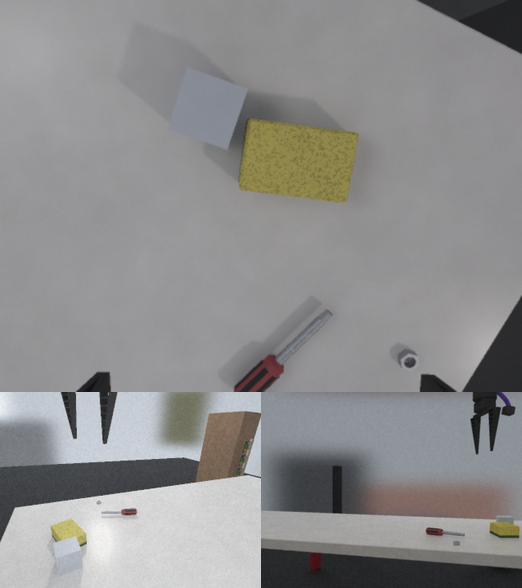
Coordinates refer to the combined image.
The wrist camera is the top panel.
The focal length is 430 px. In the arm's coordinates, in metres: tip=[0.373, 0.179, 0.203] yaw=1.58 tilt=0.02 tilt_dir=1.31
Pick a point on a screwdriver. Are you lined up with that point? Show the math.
Screwdriver: pixel (275, 363)
Spot straight below the gripper: (239, 209)
Gap right in the picture ≈ 0.033 m
Gap up in the picture ≈ -0.136 m
Picture right, in the arm's axes = (cos(yaw), sin(yaw)) = (cos(1.58), sin(1.58)) = (-0.009, 1.000)
Picture up, in the arm's axes = (-sin(yaw), cos(yaw)) = (-1.000, -0.009)
Move = gap right * picture right + gap up * picture up = 0.033 * (-0.009, 1.000) + (-0.136) * (-1.000, -0.009) = (0.136, 0.034) m
Target = tip + move = (0.373, 0.179) + (0.136, 0.034) = (0.509, 0.213) m
Length of the move = sqrt(0.136^2 + 0.034^2) = 0.140 m
Lined up (within 0.02 m)? 0.140 >= 0.02, so no
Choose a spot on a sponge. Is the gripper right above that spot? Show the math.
Sponge: pixel (297, 160)
Spot straight below the gripper: (239, 209)
Gap right in the picture ≈ 0.043 m
Gap up in the picture ≈ 0.046 m
Picture right, in the arm's axes = (cos(yaw), sin(yaw)) = (cos(1.58), sin(1.58)) = (-0.009, 1.000)
Picture up, in the arm's axes = (-sin(yaw), cos(yaw)) = (-1.000, -0.009)
Move = gap right * picture right + gap up * picture up = 0.043 * (-0.009, 1.000) + 0.046 * (-1.000, -0.009) = (-0.046, 0.043) m
Target = tip + move = (0.373, 0.179) + (-0.046, 0.043) = (0.327, 0.222) m
Length of the move = sqrt((-0.046)^2 + 0.043^2) = 0.063 m
Lined up (within 0.02 m)? 0.063 >= 0.02, so no
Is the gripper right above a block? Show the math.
Block: pixel (206, 108)
Spot straight below the gripper: (239, 209)
Gap right in the picture ≈ -0.025 m
Gap up in the picture ≈ 0.084 m
Picture right, in the arm's axes = (cos(yaw), sin(yaw)) = (cos(1.58), sin(1.58)) = (-0.009, 1.000)
Picture up, in the arm's axes = (-sin(yaw), cos(yaw)) = (-1.000, -0.009)
Move = gap right * picture right + gap up * picture up = -0.025 * (-0.009, 1.000) + 0.084 * (-1.000, -0.009) = (-0.084, -0.026) m
Target = tip + move = (0.373, 0.179) + (-0.084, -0.026) = (0.289, 0.153) m
Length of the move = sqrt((-0.084)^2 + (-0.026)^2) = 0.088 m
Lined up (within 0.02 m)? 0.088 >= 0.02, so no
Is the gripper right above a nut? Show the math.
Nut: pixel (412, 363)
Spot straight below the gripper: (239, 209)
Gap right in the picture ≈ 0.161 m
Gap up in the picture ≈ -0.143 m
Picture right, in the arm's axes = (cos(yaw), sin(yaw)) = (cos(1.58), sin(1.58)) = (-0.009, 1.000)
Picture up, in the arm's axes = (-sin(yaw), cos(yaw)) = (-1.000, -0.009)
Move = gap right * picture right + gap up * picture up = 0.161 * (-0.009, 1.000) + (-0.143) * (-1.000, -0.009) = (0.142, 0.162) m
Target = tip + move = (0.373, 0.179) + (0.142, 0.162) = (0.515, 0.341) m
Length of the move = sqrt(0.142^2 + 0.162^2) = 0.215 m
Lined up (within 0.02 m)? 0.215 >= 0.02, so no
